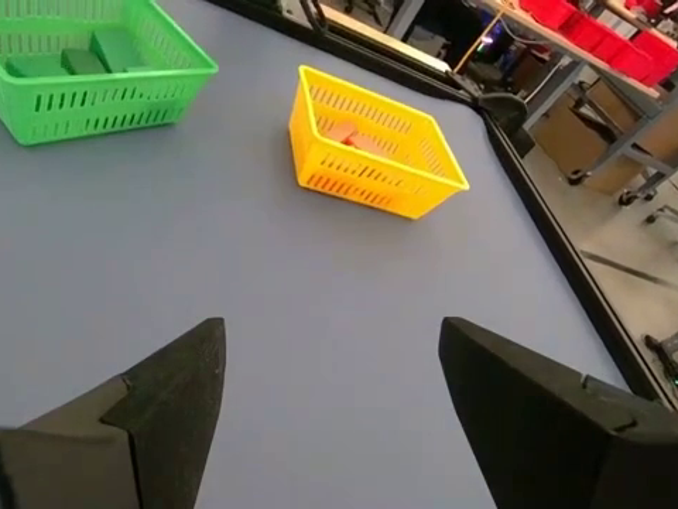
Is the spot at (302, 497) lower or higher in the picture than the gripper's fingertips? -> Lower.
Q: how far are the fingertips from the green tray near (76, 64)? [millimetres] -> 335 millimetres.
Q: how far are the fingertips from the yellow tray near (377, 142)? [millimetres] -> 382 millimetres.
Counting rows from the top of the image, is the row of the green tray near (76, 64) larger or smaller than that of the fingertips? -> Smaller.
